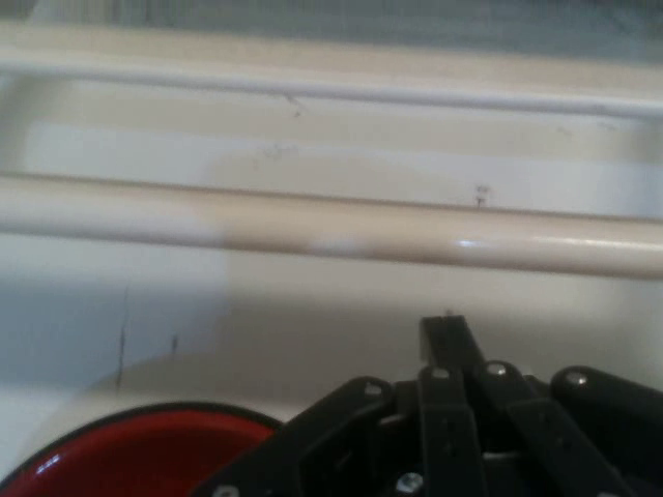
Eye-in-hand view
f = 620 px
Please report the distance between the lens and the surface at (412,282). 12.2 in.
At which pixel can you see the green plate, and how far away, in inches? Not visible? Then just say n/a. n/a
Is the surface at (625,104) less than 5 in from the camera? Nope
Find a red plate and give the pixel. Not visible? Then just say n/a. (146,456)
